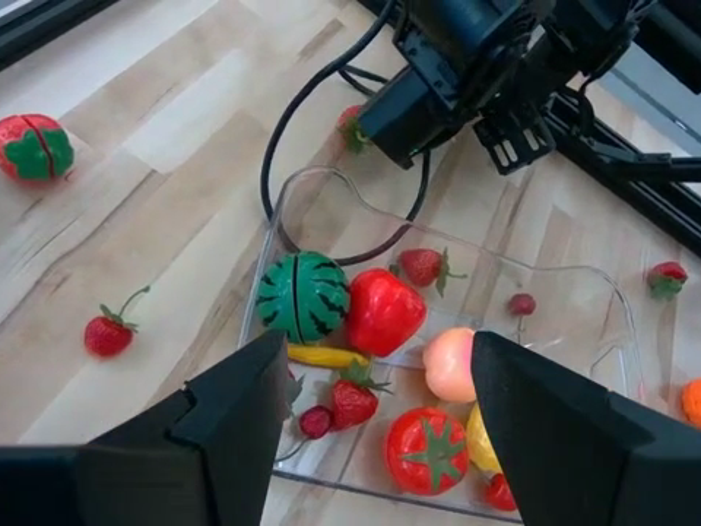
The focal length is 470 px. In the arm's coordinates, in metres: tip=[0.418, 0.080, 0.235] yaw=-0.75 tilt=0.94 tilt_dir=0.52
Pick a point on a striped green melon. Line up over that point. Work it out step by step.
Striped green melon: pixel (303, 297)
Going straight down, the gripper lands at: (219, 471)
Error right in the image ≈ 0.027 m
Error up in the image ≈ 0.092 m
Image right, in the arm's axes = (cos(yaw), sin(yaw)) = (cos(-0.75), sin(-0.75)) = (0.732, -0.682)
Image up, in the arm's axes = (-sin(yaw), cos(yaw)) = (0.682, 0.732)
Move = error right × image right + error up × image up = 0.027 × (0.732, -0.682) + 0.092 × (0.682, 0.732) = (0.083, 0.049) m
New position = tip + move = (0.418, 0.080) + (0.083, 0.049) = (0.501, 0.129) m
Length of the move = √(0.083² + 0.049²) = 0.096 m
Lined up before the move (within 0.02 m)? 0.096 ≥ 0.02, so no
